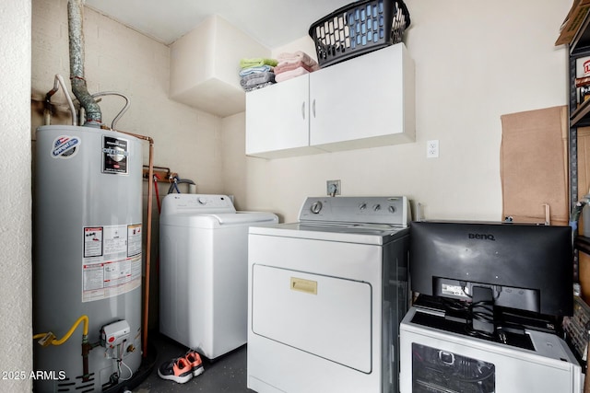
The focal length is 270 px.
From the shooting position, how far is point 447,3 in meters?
1.76

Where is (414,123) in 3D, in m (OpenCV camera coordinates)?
(0.81, -0.50, 1.83)

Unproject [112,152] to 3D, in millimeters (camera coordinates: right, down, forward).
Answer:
(-1093, -266, 1609)

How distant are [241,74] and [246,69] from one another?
0.07 m

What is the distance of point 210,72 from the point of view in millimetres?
2174

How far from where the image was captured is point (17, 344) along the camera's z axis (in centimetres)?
109

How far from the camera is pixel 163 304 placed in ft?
7.43

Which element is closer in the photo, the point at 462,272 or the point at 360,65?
the point at 462,272

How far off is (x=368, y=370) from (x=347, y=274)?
17.5 inches

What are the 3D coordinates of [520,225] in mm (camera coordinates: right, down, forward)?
(936, 123, 1113)

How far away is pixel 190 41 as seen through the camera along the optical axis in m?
2.38

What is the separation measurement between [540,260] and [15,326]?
2133mm

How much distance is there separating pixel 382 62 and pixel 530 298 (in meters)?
1.43

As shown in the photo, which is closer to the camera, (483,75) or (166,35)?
(483,75)

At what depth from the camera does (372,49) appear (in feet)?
5.51

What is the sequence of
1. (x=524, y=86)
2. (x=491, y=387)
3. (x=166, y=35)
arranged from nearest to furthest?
(x=491, y=387)
(x=524, y=86)
(x=166, y=35)

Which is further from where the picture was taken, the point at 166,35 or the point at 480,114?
the point at 166,35

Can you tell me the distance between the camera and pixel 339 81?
1810 millimetres

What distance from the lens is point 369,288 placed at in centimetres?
127

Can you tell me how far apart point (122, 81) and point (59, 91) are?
47 centimetres

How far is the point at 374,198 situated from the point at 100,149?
5.63 feet

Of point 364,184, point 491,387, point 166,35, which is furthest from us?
point 166,35

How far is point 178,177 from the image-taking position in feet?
8.40
